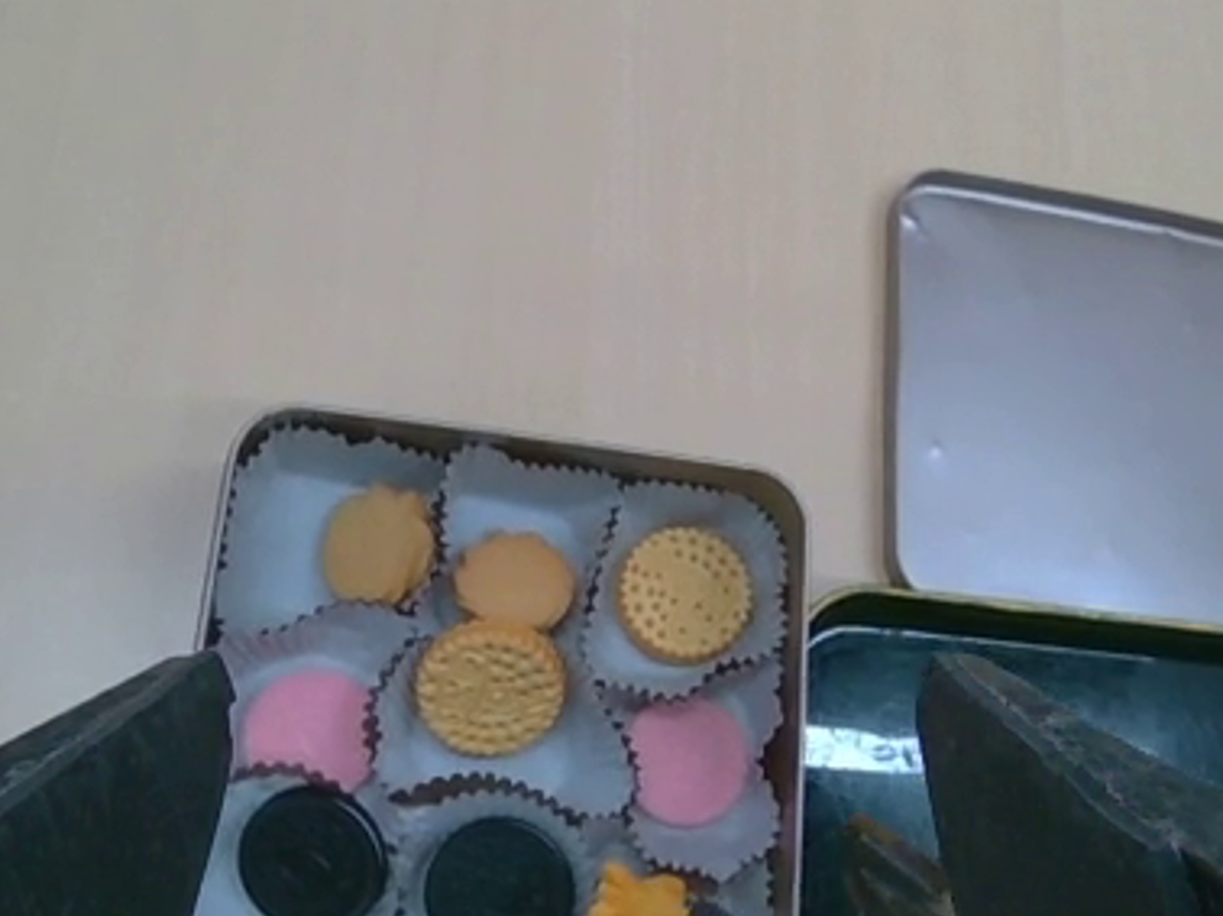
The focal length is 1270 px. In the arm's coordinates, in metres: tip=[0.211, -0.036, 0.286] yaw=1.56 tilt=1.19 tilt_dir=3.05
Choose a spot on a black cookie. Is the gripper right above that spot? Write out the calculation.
Black cookie: at (496, 894)
Where the gripper would land: (446, 832)
Error right in the image ≈ 0.016 m
Error up in the image ≈ -0.018 m
Image right, in the arm's axes = (cos(yaw), sin(yaw)) = (cos(1.56), sin(1.56)) = (0.011, 1.000)
Image up, in the arm's axes = (-sin(yaw), cos(yaw)) = (-1.000, 0.011)
Move = error right × image right + error up × image up = 0.016 × (0.011, 1.000) + (-0.018) × (-1.000, 0.011) = (0.018, 0.016) m
New position = tip + move = (0.211, -0.036) + (0.018, 0.016) = (0.229, -0.020) m
Length of the move = √(0.018² + 0.016²) = 0.024 m
Lined up (within 0.02 m)? 0.024 ≥ 0.02, so no
